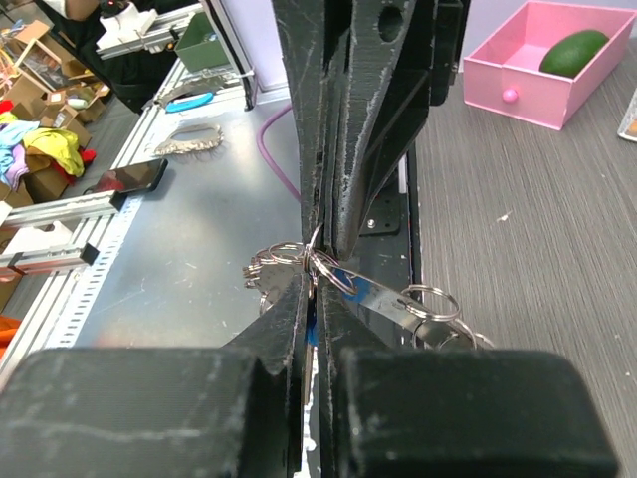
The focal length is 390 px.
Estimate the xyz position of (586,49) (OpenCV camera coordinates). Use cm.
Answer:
(35.0, -24.8, 50.5)

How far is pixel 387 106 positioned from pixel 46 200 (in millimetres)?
2791

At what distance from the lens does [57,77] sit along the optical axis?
3.078 metres

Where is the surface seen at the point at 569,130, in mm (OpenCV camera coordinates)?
(332, -143, 513)

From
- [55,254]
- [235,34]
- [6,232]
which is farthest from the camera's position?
[6,232]

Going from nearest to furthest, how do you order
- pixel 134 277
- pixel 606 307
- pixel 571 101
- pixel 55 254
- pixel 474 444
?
pixel 474 444 → pixel 606 307 → pixel 571 101 → pixel 134 277 → pixel 55 254

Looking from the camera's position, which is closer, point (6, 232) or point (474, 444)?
point (474, 444)

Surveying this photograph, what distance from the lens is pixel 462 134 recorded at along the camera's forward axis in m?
0.567

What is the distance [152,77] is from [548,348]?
149.7 cm

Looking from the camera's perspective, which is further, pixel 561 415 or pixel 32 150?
pixel 32 150

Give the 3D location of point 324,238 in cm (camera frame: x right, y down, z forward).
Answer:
(0.2, 0.0, 14.5)

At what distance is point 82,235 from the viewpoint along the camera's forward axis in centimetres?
68.8

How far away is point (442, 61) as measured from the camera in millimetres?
151

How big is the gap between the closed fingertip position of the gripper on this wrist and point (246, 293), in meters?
0.372

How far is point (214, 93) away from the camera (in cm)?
85.8

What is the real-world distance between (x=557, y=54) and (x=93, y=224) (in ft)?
2.583

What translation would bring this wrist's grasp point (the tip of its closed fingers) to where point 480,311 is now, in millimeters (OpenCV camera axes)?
(171, 58, 258)

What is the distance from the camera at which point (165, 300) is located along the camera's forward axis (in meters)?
0.540

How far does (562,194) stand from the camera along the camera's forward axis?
46.0 centimetres

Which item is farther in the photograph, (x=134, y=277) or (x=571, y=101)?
(x=134, y=277)

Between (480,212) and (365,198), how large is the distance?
37.1 cm

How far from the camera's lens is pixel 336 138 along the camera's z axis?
0.133m

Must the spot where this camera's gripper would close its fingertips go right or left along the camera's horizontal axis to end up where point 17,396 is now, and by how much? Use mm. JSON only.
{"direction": "left", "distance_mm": 22}

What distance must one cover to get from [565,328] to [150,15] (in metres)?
1.335

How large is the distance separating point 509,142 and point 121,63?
1.365 metres

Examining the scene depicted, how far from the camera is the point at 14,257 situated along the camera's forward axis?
66.9 centimetres

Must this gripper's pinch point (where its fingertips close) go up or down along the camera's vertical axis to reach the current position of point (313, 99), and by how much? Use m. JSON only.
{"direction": "up", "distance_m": 0.064}
